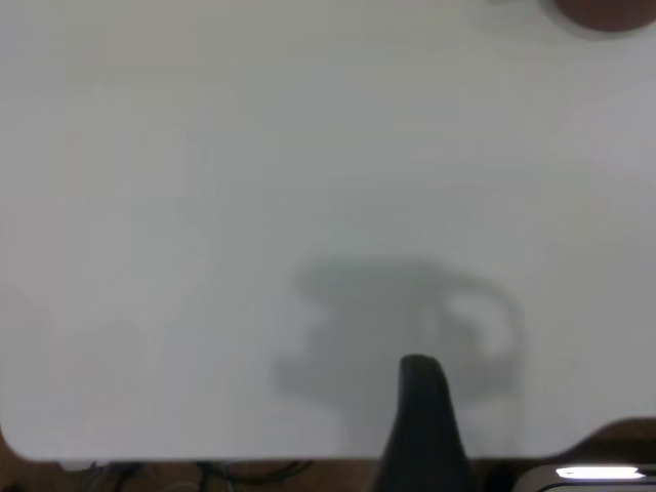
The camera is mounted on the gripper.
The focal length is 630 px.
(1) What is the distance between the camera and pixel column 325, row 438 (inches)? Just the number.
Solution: 18
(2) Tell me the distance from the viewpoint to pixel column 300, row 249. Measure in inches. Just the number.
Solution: 18
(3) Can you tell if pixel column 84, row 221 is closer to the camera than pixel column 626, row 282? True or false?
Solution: false
